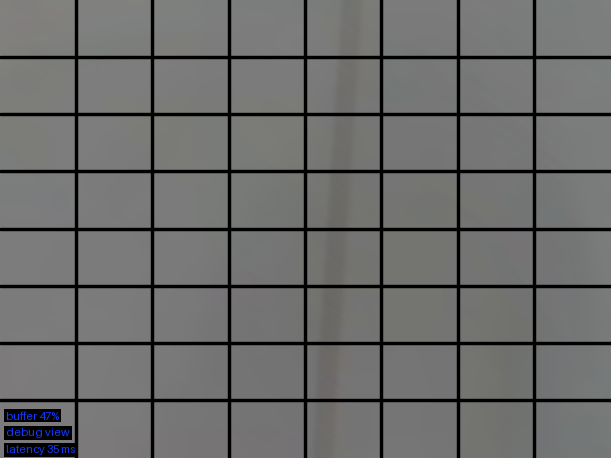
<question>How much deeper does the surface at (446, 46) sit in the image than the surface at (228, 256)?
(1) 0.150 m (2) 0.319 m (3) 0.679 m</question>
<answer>1</answer>
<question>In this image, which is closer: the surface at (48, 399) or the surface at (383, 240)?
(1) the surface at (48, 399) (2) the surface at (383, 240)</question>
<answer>1</answer>
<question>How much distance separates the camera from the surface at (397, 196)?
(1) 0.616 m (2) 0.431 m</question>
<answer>1</answer>
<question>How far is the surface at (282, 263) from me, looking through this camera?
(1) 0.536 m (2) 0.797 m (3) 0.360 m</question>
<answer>1</answer>
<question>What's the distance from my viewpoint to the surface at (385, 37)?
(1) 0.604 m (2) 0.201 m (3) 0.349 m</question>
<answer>1</answer>
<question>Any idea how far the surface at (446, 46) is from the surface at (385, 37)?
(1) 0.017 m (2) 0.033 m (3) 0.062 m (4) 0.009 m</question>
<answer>3</answer>
